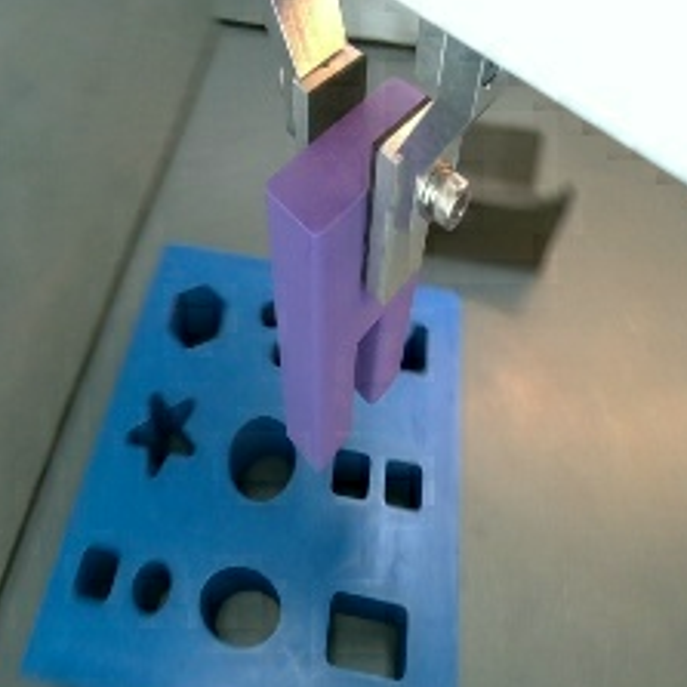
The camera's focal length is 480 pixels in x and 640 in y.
Which sits closer to the camera, the point at column 20, row 420 or the point at column 562, row 137, in this frame?
The point at column 20, row 420
The point at column 69, row 235 is how far from the camera? (Unit: centimetres) Round it. Spell it out.
Thirty-seven centimetres
Where along the depth axis is the point at column 315, row 679, counting from the camera? (Unit: centimetres) Round it. Spell it out.
Twenty-five centimetres
